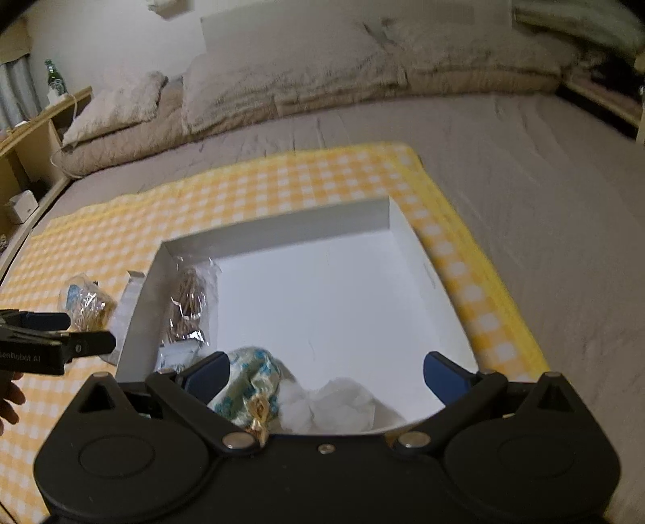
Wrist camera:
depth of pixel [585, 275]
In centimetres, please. 28.9
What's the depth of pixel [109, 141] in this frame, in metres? 0.716
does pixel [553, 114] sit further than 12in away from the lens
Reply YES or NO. YES.
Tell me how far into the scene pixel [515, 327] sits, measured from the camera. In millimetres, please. 267
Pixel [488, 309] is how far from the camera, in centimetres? 28.8
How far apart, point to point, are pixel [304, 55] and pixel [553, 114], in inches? 32.5
